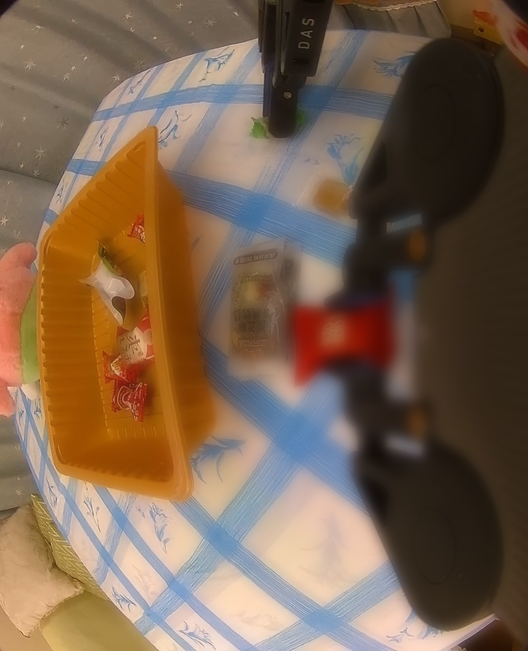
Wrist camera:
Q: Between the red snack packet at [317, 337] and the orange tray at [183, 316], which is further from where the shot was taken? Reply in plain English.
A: The orange tray is deeper.
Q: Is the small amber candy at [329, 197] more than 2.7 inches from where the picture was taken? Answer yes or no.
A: yes
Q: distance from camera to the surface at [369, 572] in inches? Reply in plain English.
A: About 5.7 inches.
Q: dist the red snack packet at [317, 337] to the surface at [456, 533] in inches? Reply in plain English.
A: 4.5 inches
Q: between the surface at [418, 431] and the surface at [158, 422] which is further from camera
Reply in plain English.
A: The surface at [158, 422].
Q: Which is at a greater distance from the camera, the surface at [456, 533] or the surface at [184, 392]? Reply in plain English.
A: The surface at [184, 392] is the farther one.
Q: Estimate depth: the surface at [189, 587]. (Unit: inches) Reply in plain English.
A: That's 8.8 inches.
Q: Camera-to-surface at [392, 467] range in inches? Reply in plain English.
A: 2.8 inches or so.
